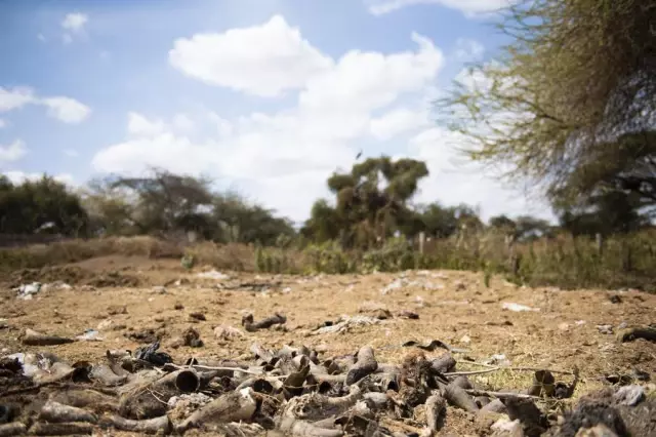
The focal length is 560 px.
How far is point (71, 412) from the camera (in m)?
2.465
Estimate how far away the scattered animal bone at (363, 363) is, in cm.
329.7
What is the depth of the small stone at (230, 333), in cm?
499.6
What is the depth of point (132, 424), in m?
2.490
